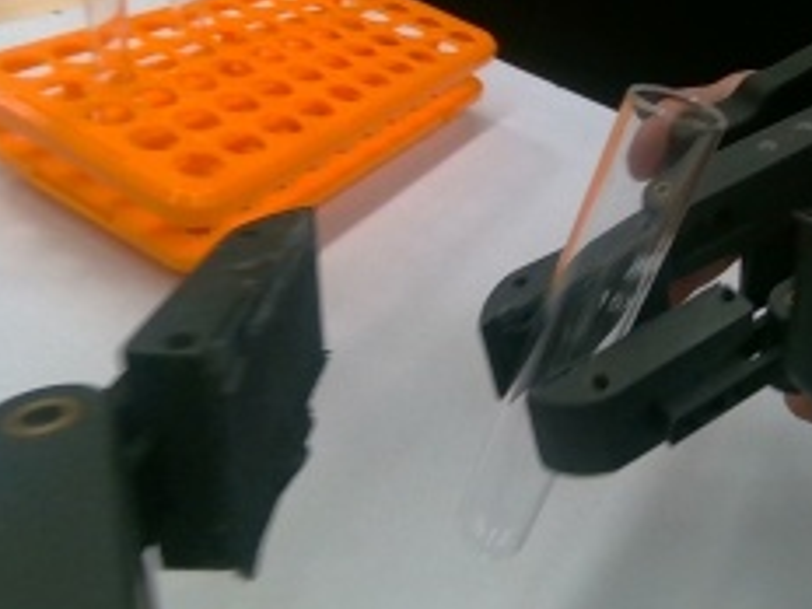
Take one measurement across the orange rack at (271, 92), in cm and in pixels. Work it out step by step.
Physical size ≈ 23.2 cm
Edge pixels: (29, 177), (490, 56)
Size in pixels = √((490 − 29)² + (177 − 56)²) = 477 px
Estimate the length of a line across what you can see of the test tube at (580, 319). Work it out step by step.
Physical size ≈ 1.3 cm
Edge pixels: (544, 302), (620, 338)
Size in pixels = √((620 − 544)² + (338 − 302)²) = 84 px
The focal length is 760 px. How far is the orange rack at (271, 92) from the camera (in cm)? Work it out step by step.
Depth = focal length × physical size / size in pixels = 760 × 23.2 / 477 = 37.0 cm
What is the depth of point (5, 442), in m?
0.066
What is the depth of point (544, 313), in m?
0.126
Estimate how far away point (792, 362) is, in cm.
12.1
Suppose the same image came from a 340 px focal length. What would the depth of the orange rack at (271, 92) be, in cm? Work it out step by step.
Depth = focal length × physical size / size in pixels = 340 × 23.2 / 477 = 16.5 cm
